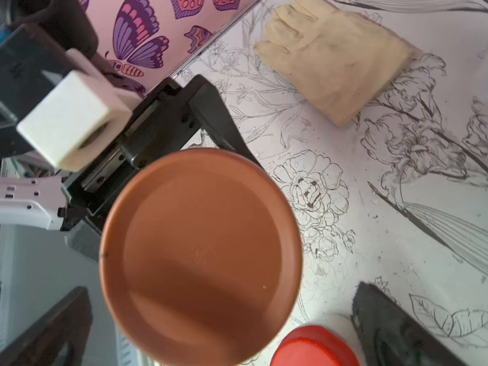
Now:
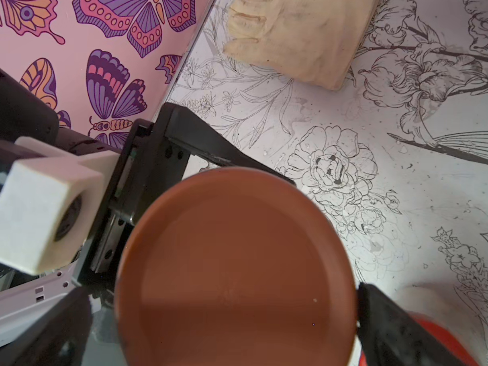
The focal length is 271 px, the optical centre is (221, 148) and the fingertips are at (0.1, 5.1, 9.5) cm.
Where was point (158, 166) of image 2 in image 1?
[171, 125]
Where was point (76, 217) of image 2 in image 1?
[96, 137]
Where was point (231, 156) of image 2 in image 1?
[236, 145]
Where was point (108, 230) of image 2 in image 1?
[108, 159]
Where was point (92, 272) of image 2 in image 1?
[80, 189]
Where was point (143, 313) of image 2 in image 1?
[126, 241]
